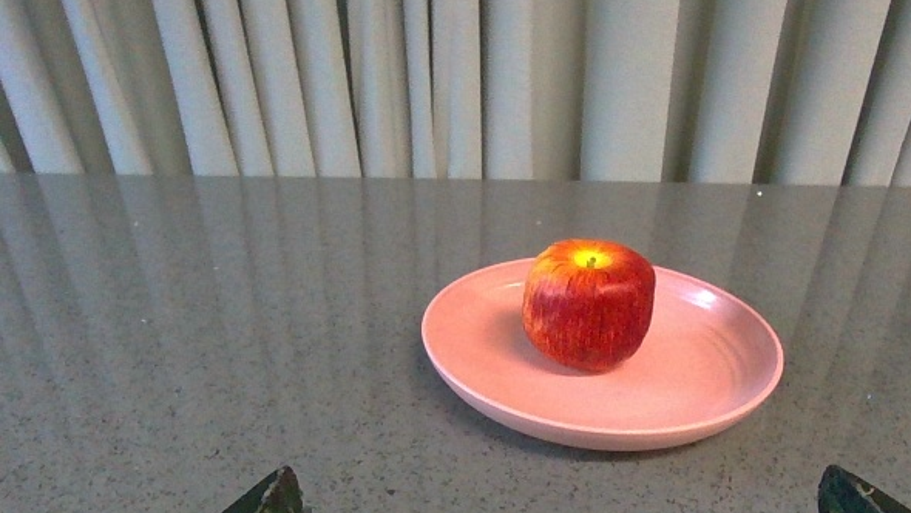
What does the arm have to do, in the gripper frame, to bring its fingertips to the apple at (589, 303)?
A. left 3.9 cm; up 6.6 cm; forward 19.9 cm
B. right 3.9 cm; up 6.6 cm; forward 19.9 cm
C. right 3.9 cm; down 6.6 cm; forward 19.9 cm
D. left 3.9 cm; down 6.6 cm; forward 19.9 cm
C
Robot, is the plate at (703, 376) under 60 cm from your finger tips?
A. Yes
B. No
A
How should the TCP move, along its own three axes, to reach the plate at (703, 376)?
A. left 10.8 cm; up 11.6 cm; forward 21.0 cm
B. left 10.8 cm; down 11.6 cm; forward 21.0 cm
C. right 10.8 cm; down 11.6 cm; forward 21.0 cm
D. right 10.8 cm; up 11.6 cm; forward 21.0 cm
C
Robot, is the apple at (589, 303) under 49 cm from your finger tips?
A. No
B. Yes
B
